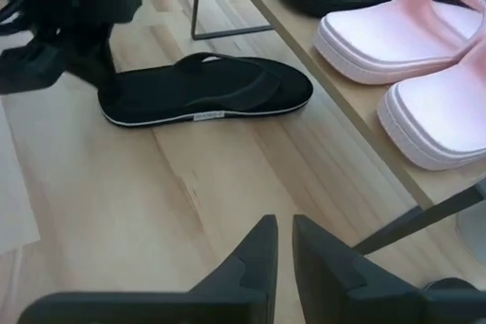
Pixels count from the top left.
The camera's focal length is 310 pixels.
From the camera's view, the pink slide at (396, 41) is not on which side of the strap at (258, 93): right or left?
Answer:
Left.
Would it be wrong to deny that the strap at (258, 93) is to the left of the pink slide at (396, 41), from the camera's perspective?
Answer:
Yes.
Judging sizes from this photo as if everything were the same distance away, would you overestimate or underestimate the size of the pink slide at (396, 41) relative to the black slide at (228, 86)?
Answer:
Overestimate.
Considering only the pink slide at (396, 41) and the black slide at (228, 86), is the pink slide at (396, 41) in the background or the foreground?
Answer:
The foreground.
